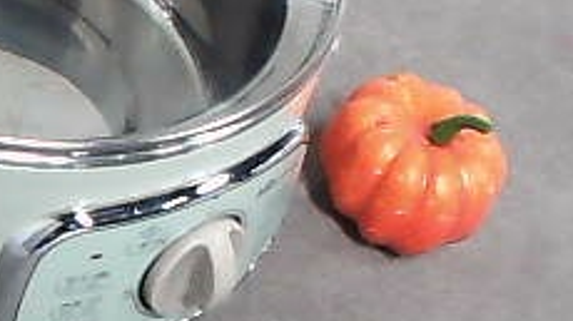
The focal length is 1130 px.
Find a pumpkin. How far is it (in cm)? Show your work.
Position in the image: (414, 155)
Edges: (334, 114), (486, 215)
Size in pixels = √((486 − 334)² + (215 − 114)²) = 182 px
Actual size ≈ 8.1 cm
Distance = focal length × actual size / size in pixels = 1130 × 8.1 / 182 = 50.3 cm
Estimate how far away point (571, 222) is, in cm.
56.4
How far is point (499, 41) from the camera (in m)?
0.647
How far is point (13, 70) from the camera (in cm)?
49.1
